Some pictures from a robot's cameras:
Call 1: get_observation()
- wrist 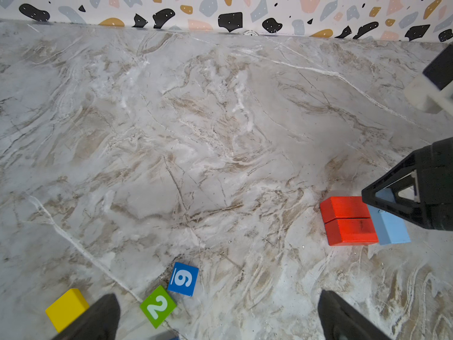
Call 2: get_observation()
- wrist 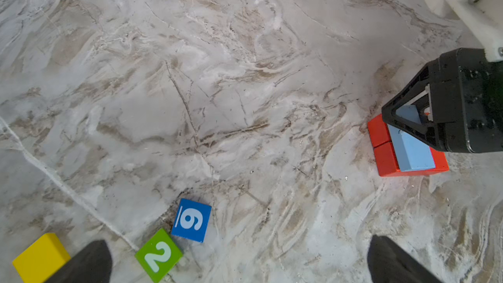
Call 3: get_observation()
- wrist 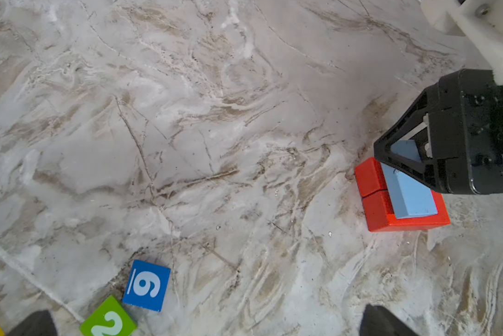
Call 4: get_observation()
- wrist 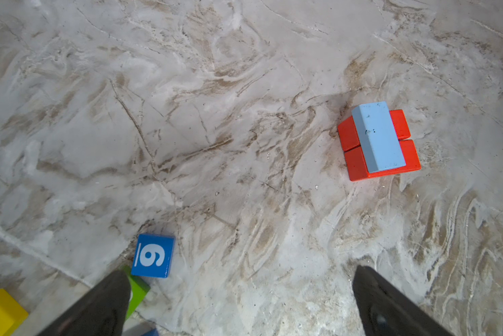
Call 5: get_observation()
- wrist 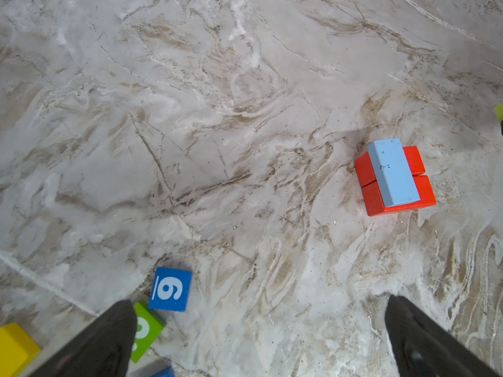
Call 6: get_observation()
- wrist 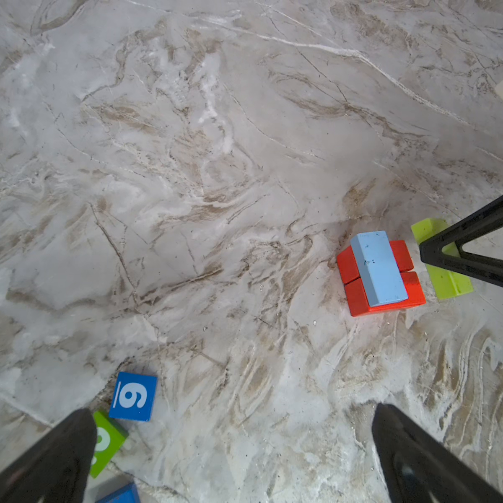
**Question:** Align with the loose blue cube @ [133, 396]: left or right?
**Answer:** Left, that's it.

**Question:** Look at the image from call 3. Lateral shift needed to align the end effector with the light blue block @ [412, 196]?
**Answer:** About 171 mm right.

